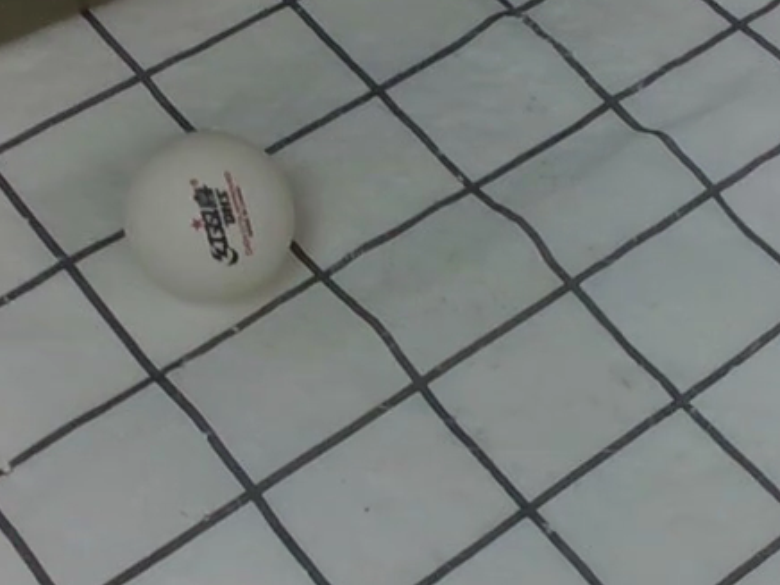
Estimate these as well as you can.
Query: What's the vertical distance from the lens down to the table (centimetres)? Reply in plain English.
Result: The camera is at 33 cm.
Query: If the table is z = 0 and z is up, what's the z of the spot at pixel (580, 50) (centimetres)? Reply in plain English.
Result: Its height is 0 cm.
